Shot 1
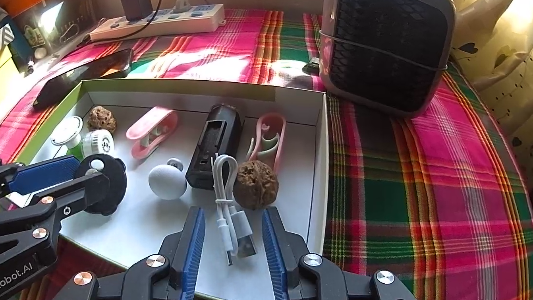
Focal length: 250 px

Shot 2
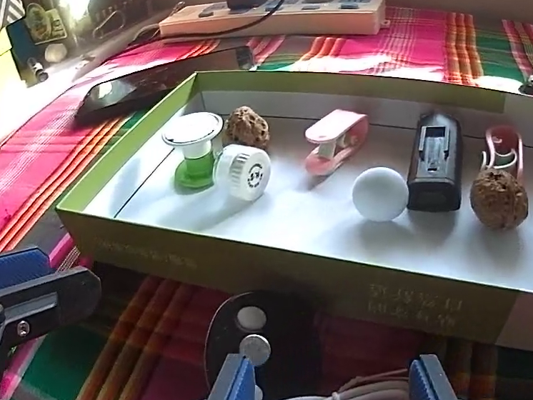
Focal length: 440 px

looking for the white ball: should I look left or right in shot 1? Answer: left
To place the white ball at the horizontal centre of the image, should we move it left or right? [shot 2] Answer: left
